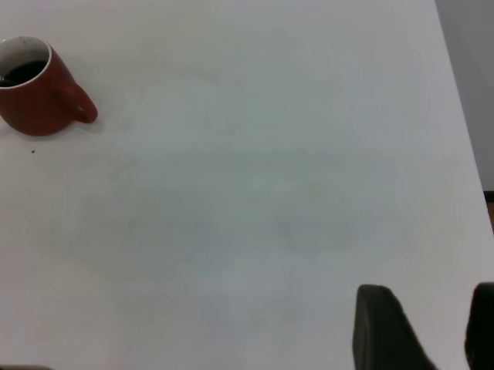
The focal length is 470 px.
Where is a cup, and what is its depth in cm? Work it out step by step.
Position in the image: (35, 97)
Endpoints: (49, 44), (49, 134)
Apparent size = 134 − 44 = 90 px
Actual size ≈ 10.9 cm
Depth = focal length × actual size / apparent size = 470 × 10.9 / 90 = 56.9 cm
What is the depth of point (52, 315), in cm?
47.3
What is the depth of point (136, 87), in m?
0.618
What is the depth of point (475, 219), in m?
0.519
